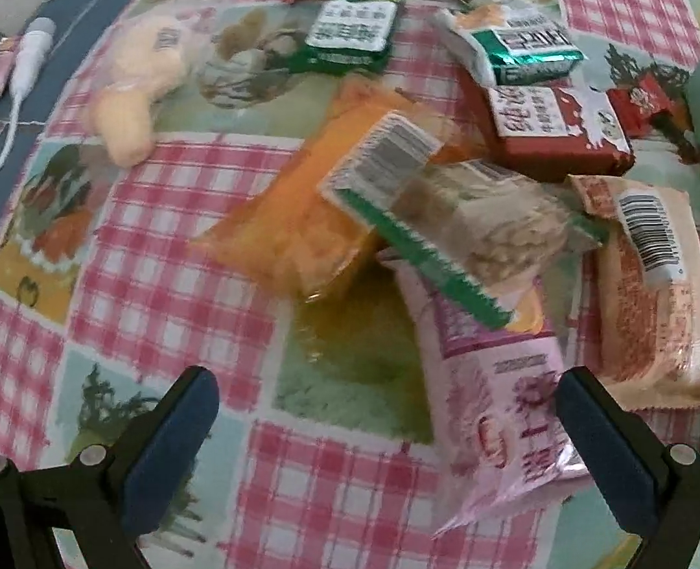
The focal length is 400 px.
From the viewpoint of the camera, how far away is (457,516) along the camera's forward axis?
102 millimetres

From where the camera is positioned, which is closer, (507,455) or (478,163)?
(507,455)

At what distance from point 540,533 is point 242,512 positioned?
0.12 meters

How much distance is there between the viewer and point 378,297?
0.16m

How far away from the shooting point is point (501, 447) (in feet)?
0.34

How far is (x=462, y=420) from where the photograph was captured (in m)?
0.11

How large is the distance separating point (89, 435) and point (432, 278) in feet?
0.60

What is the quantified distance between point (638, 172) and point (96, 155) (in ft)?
1.03

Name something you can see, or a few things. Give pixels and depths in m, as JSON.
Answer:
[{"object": "red box", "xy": [550, 122], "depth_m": 0.141}, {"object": "checked tablecloth", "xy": [161, 232], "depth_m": 0.184}, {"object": "orange packet", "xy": [297, 212], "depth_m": 0.130}, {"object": "pink packet", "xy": [492, 394], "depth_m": 0.107}, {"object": "yellow plush toy", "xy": [142, 83], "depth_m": 0.178}, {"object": "peach wafer pack", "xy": [654, 290], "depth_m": 0.106}]

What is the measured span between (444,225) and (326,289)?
0.04 metres

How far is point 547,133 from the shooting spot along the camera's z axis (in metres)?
0.14

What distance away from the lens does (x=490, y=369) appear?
4.29 inches

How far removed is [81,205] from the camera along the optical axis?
0.20 meters

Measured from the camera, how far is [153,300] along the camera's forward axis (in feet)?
0.57

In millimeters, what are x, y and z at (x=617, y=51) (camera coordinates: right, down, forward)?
(163, -142, 173)

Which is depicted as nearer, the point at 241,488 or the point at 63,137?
the point at 241,488

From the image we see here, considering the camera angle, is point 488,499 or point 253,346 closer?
point 488,499

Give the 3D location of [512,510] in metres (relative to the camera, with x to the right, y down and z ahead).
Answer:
(0.060, 0.088, 0.126)
